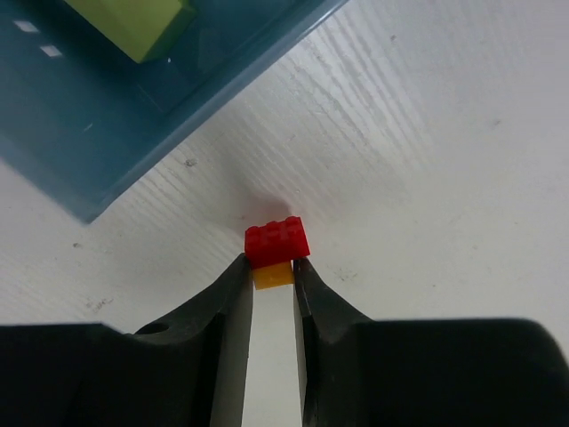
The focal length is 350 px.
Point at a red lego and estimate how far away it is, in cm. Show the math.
Position in the image: (276, 242)
Endpoints: (244, 250), (304, 235)
Apparent size = sqrt((304 - 244)^2 + (250 - 235)^2) = 62 px
True size: about 2.4 cm
Distance = focal length * true size / apparent size = 350 * 2.4 / 62 = 13.5 cm
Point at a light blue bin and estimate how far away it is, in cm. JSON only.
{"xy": [90, 117], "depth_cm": 8.6}
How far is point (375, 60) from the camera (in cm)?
13.1
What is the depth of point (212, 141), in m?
0.139
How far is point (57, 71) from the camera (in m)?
0.087
